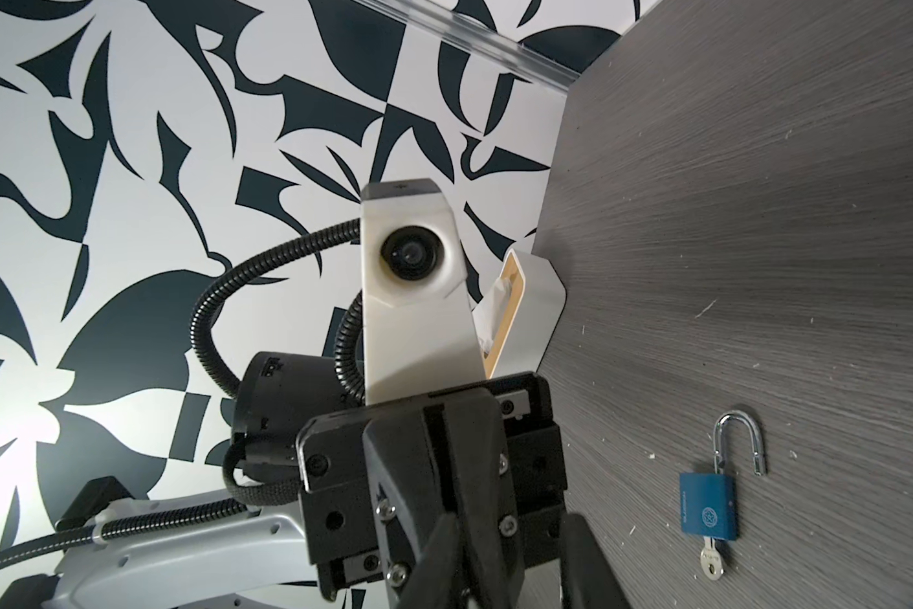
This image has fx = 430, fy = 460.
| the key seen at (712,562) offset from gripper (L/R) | Right by 0.122 m |
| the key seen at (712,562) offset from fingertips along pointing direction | 0.102 m |
